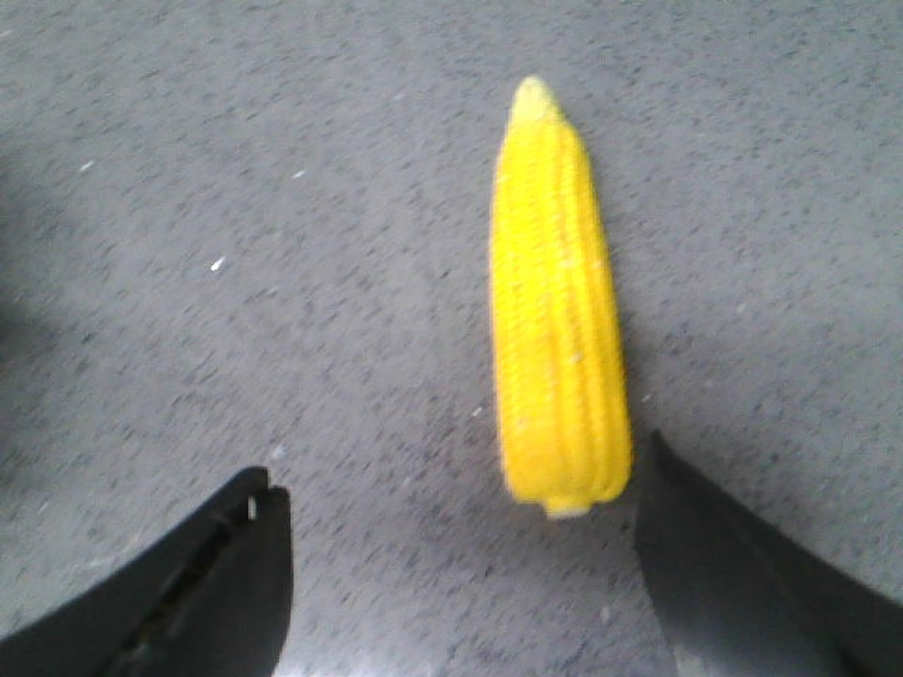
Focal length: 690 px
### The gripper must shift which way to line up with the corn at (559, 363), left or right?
Right

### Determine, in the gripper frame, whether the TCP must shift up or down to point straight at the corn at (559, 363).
Down

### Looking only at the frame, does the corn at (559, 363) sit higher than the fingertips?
Yes

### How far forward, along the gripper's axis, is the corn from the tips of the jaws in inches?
5.2 inches

